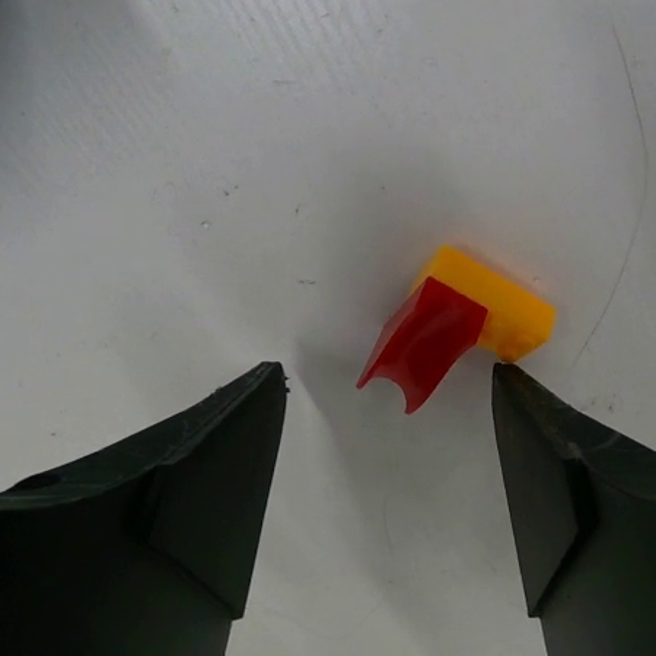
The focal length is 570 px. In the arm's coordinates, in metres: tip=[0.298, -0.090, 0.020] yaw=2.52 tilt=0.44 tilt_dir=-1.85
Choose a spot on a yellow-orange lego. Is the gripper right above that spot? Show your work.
Yellow-orange lego: at (521, 319)
Spot straight below the gripper: (384, 376)
Error right in the picture ≈ 0.033 m
Error up in the picture ≈ 0.019 m
Picture right, in the arm's axes = (cos(yaw), sin(yaw)) = (cos(2.52), sin(2.52)) = (-0.813, 0.582)
Picture up, in the arm's axes = (-sin(yaw), cos(yaw)) = (-0.582, -0.813)
Move = error right × picture right + error up × picture up = 0.033 × (-0.813, 0.582) + 0.019 × (-0.582, -0.813) = (-0.038, 0.004) m
Target = tip + move = (0.298, -0.090) + (-0.038, 0.004) = (0.260, -0.086) m
Length of the move = √((-0.038)² + 0.004²) = 0.038 m
Lined up (within 0.02 m)? 0.038 ≥ 0.02, so no
